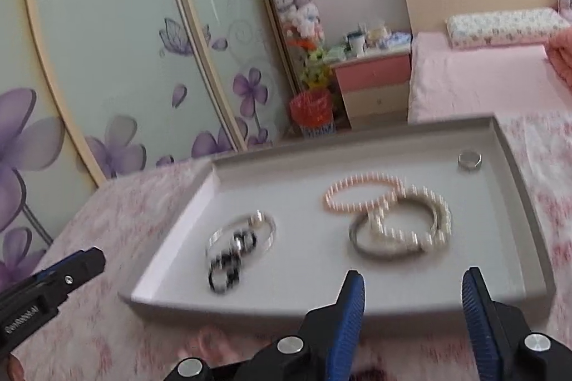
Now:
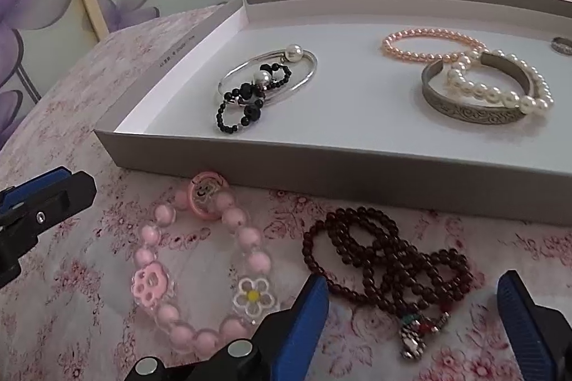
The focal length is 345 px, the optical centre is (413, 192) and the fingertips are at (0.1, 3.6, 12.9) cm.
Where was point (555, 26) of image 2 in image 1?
[466, 142]
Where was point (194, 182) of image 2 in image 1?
[200, 333]
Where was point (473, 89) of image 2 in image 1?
[387, 236]
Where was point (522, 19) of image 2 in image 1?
[436, 144]
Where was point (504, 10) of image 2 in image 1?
[419, 142]
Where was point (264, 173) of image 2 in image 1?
[247, 325]
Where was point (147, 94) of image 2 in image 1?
[152, 261]
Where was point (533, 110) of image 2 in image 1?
[432, 246]
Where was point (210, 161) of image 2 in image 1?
[208, 321]
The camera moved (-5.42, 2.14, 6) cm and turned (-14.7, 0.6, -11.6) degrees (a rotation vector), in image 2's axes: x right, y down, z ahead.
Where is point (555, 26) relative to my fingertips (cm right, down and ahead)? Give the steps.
Match in image 1: (466, 142)
Lens distortion: too large to triangulate
Estimated depth: about 24.9 cm
Right of the camera: about 12.0 cm
Down from the camera: about -14.0 cm
From the fingertips = (right, down, depth) - fingertips = (12.0, -14.0, 24.9) - (0.1, 3.6, 12.9) = (11.9, -17.6, 12.0) cm
If I closed now, would that point be between the fingertips? no
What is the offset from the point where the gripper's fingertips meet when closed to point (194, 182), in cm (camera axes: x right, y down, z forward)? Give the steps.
Match in image 1: (200, 333)
Lens distortion: too large to triangulate
Estimated depth: about 13.8 cm
Right of the camera: about -10.3 cm
Down from the camera: about -0.5 cm
From the fingertips = (right, down, depth) - fingertips = (-10.3, -0.5, 13.8) - (0.1, 3.6, 12.9) = (-10.4, -4.1, 0.9) cm
If I closed now, would that point be between the fingertips? no
